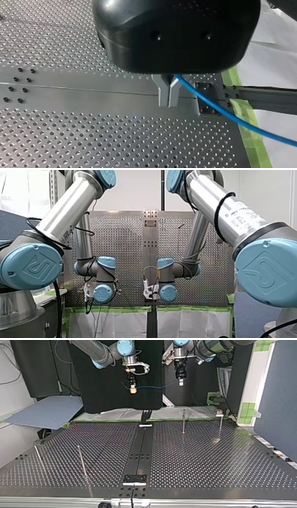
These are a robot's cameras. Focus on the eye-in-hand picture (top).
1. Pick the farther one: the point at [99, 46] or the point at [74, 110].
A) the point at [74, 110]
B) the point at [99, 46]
B) the point at [99, 46]
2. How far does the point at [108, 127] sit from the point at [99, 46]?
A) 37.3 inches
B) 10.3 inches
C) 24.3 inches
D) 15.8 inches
B) 10.3 inches
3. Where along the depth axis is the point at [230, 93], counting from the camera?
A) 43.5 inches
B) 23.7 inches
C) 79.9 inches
B) 23.7 inches
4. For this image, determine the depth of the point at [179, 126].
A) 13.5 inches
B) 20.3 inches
B) 20.3 inches
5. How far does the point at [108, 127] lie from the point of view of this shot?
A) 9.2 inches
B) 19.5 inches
B) 19.5 inches
